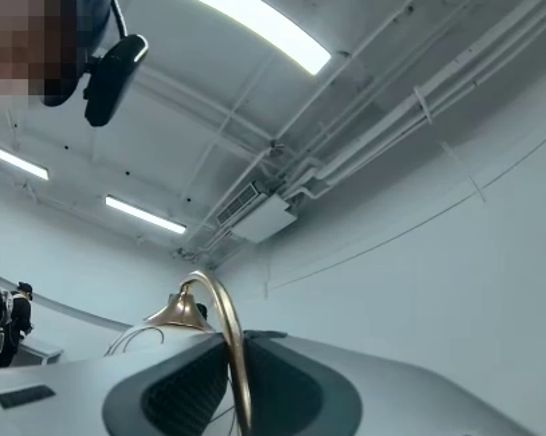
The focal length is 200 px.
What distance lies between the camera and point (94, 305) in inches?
93.33

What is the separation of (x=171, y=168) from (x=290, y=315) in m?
2.514

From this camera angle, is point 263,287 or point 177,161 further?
point 263,287

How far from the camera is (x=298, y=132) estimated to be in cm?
240.2

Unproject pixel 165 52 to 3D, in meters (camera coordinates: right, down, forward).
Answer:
(-0.991, -1.686, 1.514)

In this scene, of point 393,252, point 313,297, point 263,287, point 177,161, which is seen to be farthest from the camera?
point 263,287

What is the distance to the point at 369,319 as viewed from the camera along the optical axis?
5.163 feet

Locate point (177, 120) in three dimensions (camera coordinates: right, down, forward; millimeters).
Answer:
(-1051, -1145, 2015)

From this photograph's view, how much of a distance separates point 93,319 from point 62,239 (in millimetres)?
1568

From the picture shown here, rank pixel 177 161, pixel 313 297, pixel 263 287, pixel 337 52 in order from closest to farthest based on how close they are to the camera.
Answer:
pixel 337 52
pixel 313 297
pixel 177 161
pixel 263 287

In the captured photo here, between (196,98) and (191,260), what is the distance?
10.378 feet

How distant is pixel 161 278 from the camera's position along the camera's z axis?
341.4 cm

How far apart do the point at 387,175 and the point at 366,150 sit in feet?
1.501

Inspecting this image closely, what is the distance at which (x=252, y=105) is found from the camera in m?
2.091

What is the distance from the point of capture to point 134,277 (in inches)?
120.62

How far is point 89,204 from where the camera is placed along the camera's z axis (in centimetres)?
276.2

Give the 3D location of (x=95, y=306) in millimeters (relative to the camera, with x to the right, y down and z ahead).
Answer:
(-2900, 1491, 2376)

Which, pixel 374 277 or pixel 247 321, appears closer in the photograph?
pixel 374 277

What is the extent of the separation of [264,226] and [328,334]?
5.004ft

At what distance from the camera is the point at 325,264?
7.185ft

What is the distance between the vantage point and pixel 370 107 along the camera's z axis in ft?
6.975

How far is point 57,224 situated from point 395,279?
16.365 feet

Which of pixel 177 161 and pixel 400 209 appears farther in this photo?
pixel 177 161
